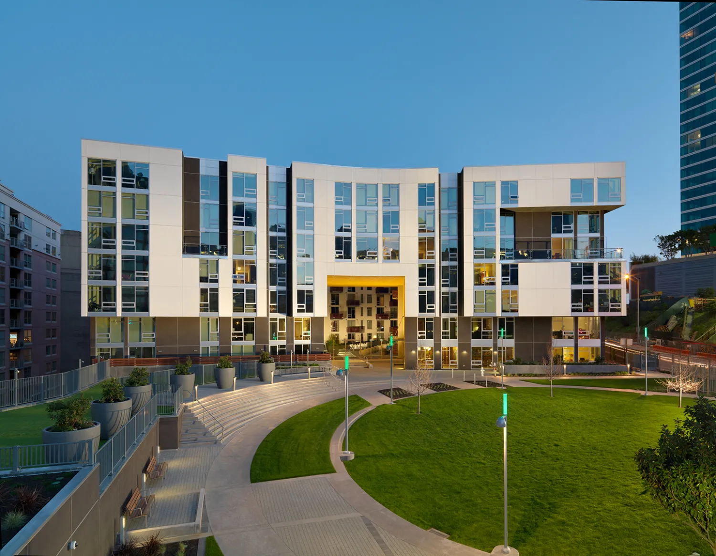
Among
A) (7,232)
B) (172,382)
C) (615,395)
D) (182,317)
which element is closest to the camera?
(172,382)

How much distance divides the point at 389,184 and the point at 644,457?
3964cm

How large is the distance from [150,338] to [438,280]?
31.3 meters

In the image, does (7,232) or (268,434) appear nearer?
(268,434)

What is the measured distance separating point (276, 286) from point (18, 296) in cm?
3950

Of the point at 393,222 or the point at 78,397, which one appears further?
the point at 393,222

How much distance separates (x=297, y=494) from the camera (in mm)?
17562

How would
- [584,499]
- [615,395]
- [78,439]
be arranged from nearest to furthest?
1. [78,439]
2. [584,499]
3. [615,395]

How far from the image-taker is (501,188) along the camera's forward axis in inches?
1860

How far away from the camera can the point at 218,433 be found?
24.0 m

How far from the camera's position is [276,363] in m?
41.6

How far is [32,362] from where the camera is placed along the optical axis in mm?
59750

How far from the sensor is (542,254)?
157 feet

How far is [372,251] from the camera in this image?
47.7 meters

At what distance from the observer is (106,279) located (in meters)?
41.3

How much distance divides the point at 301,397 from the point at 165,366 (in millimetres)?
15750

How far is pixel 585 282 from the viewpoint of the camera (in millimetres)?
46625

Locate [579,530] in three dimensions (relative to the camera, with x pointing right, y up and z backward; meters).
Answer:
(7.78, -8.89, -14.88)

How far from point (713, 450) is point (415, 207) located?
39011mm

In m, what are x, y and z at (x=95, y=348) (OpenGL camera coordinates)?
(-25.85, -6.93, -41.59)

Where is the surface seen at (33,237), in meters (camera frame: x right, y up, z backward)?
(-48.19, 5.98, -62.72)

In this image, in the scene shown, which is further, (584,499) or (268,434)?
(268,434)

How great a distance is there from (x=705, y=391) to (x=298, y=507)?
3400cm
